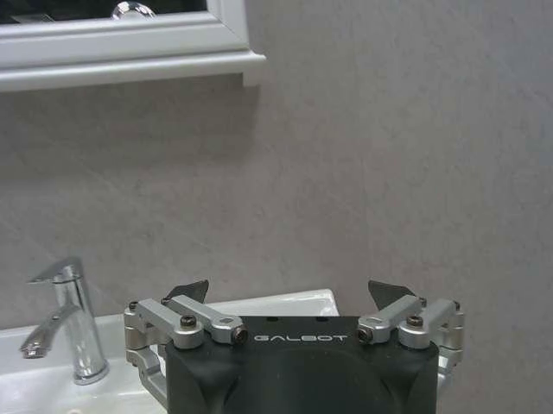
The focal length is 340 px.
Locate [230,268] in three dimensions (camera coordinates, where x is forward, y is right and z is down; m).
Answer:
(0.597, -0.073, 0.105)

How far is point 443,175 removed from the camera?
2.004 feet

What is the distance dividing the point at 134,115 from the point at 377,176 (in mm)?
426

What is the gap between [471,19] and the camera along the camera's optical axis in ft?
1.890

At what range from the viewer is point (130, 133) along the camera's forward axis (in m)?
0.552

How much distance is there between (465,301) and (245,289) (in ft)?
1.400

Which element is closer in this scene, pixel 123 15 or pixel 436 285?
pixel 123 15

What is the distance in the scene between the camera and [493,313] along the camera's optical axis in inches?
25.81

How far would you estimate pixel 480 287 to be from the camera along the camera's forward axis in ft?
2.121

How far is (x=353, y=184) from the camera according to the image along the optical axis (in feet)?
1.963

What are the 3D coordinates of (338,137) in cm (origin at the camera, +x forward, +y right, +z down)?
(58.5, 11.6, -12.5)

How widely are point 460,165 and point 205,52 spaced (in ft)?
1.578

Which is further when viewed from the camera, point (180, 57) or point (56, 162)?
point (56, 162)

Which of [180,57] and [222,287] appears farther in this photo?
[222,287]

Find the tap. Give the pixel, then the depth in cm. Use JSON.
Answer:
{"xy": [70, 320], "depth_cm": 49.4}

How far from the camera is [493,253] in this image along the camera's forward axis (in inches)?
25.16

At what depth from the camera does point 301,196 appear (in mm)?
593

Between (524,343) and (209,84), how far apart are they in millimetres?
781
